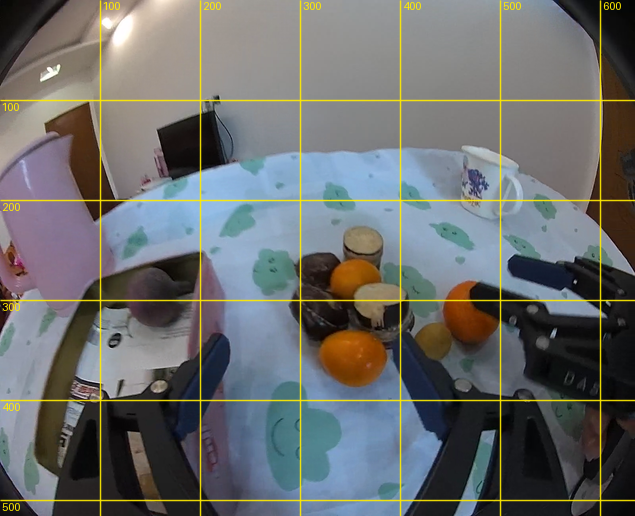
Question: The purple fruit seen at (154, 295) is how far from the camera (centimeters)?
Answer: 16.2

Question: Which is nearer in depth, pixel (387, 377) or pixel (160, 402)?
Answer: pixel (160, 402)

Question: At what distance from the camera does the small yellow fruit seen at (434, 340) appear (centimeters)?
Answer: 13.8

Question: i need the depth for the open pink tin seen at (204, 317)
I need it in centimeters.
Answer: 14.9

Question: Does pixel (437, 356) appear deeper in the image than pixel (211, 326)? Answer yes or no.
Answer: no

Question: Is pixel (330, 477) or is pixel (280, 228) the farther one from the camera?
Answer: pixel (280, 228)

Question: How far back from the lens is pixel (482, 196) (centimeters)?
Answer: 28.0

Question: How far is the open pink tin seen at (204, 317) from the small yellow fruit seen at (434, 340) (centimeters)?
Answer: 15.1

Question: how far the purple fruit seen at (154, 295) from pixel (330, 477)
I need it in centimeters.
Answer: 17.5

